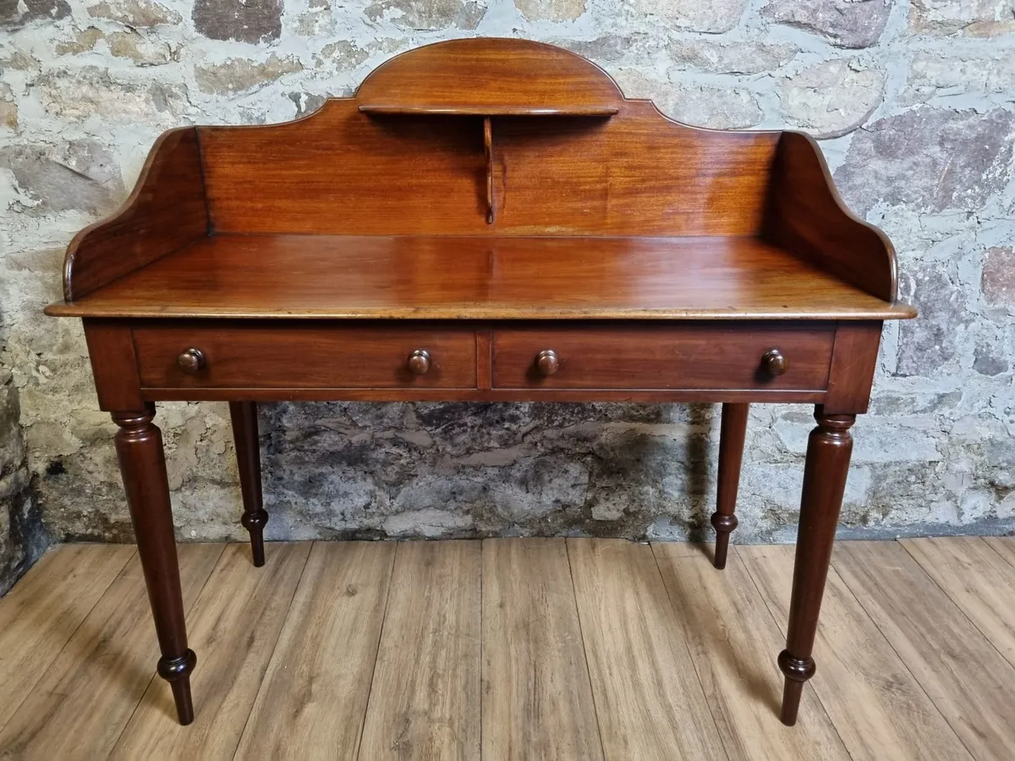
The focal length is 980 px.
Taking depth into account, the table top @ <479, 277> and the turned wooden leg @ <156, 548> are two feet apart.
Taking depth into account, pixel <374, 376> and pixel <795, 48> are three feet apart.
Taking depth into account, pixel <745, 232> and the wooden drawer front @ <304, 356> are three feet apart.
